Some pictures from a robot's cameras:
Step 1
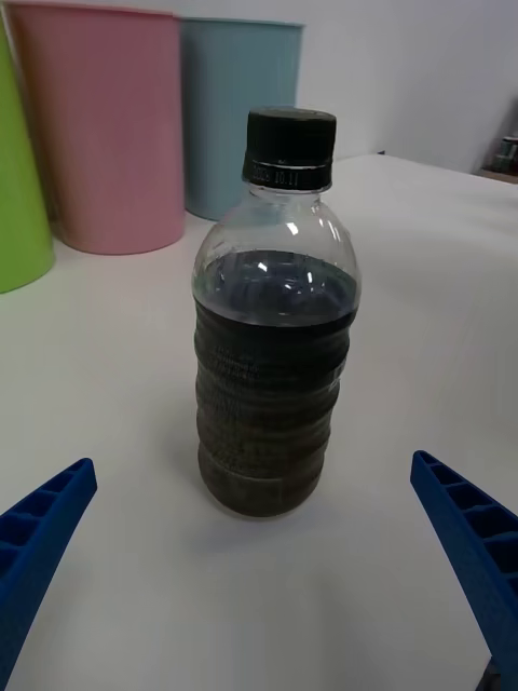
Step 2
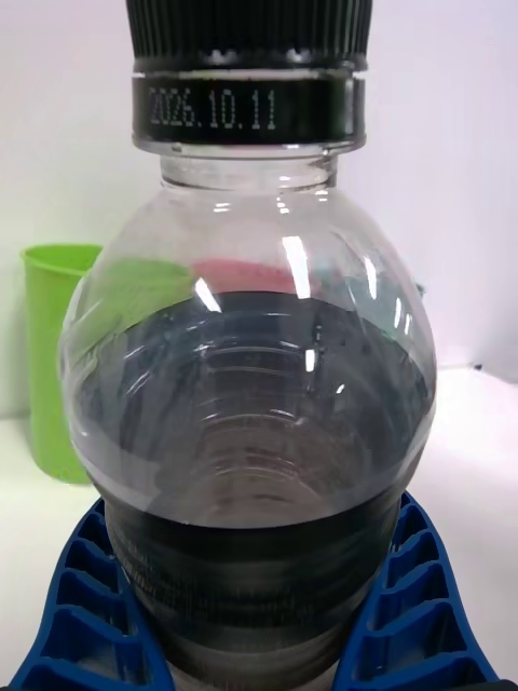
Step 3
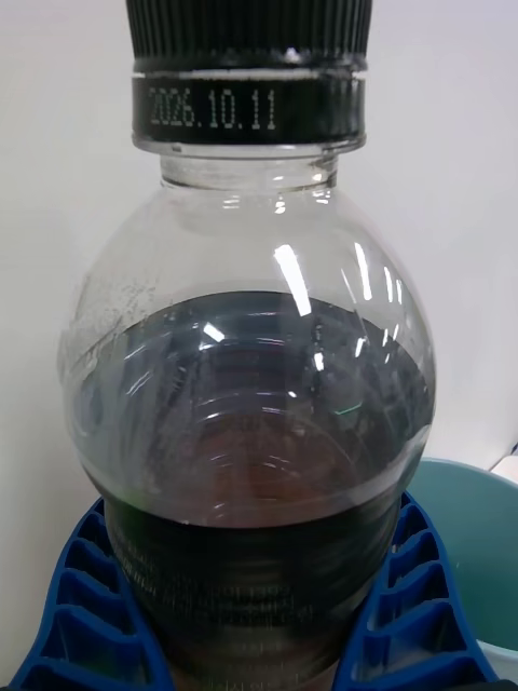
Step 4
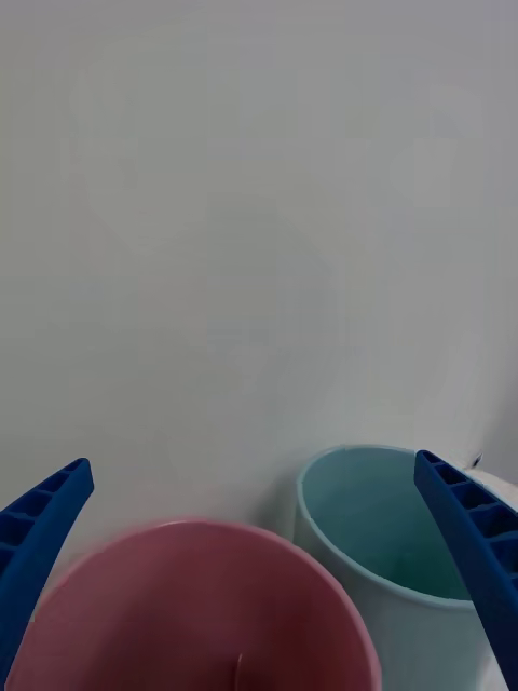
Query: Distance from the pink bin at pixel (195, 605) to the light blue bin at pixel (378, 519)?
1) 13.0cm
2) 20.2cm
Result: 2) 20.2cm
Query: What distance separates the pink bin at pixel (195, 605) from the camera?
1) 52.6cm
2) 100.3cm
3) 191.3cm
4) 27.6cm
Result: 4) 27.6cm
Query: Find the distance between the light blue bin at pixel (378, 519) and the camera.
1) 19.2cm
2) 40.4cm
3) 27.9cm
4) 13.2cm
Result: 2) 40.4cm
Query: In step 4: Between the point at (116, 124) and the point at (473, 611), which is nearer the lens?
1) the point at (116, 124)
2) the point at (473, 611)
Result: 1) the point at (116, 124)
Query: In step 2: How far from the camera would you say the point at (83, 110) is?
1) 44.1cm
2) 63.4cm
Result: 1) 44.1cm
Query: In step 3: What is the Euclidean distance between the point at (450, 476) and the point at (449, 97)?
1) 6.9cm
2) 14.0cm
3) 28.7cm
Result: 3) 28.7cm
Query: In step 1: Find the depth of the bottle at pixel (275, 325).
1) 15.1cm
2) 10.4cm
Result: 1) 15.1cm
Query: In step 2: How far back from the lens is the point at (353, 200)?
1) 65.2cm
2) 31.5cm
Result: 1) 65.2cm
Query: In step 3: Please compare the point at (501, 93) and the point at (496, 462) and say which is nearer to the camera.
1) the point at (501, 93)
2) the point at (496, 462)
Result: 1) the point at (501, 93)
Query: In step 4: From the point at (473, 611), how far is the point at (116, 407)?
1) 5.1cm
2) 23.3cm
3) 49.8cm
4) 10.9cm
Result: 2) 23.3cm
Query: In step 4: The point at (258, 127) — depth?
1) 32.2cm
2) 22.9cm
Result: 2) 22.9cm
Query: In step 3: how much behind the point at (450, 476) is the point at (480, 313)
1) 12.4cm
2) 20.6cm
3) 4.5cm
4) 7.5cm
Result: 4) 7.5cm
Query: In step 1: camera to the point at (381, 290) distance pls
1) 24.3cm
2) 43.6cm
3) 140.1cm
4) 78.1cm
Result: 2) 43.6cm
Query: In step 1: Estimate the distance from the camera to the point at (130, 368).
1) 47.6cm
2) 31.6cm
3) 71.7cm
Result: 2) 31.6cm
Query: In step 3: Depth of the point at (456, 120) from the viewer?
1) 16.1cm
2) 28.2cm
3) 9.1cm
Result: 2) 28.2cm
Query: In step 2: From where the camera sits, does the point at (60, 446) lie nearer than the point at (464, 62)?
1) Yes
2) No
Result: 1) Yes
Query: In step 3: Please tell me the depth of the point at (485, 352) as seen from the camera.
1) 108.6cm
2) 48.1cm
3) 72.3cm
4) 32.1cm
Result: 2) 48.1cm
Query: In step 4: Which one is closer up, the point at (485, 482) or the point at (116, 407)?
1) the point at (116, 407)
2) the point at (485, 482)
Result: 1) the point at (116, 407)
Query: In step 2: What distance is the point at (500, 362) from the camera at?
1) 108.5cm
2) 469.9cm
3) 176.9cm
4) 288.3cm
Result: 1) 108.5cm
